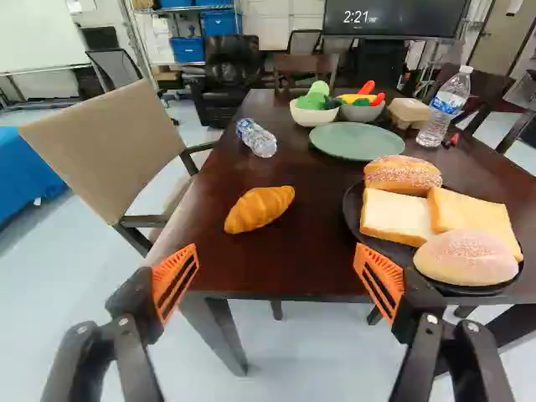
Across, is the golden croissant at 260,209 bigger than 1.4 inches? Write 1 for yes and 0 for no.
1

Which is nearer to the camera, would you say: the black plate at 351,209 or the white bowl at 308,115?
It looks like the black plate is nearer.

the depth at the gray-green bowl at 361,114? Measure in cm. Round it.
The camera is 65 centimeters from the gray-green bowl at 361,114.

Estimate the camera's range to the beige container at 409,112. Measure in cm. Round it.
Depth: 63 centimeters.

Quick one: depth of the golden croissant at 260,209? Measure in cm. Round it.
It's roughly 31 centimeters from the lens.

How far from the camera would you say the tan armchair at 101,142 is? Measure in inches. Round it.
Roughly 20 inches from the viewpoint.

